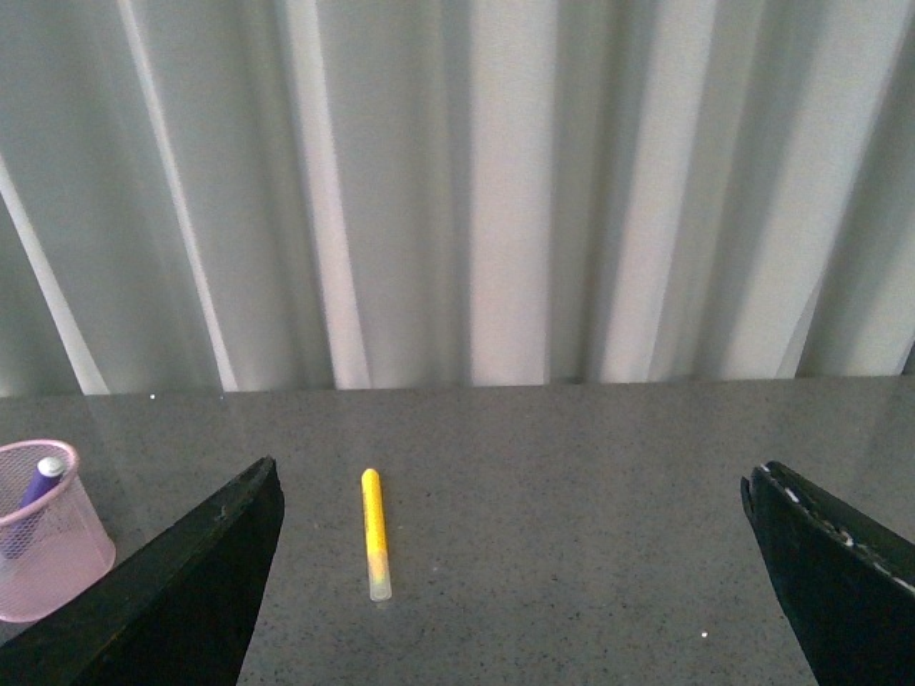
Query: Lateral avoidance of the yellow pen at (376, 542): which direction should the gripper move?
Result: right
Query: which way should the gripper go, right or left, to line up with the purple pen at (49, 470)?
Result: left
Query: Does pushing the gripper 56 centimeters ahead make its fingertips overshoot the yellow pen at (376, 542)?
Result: yes
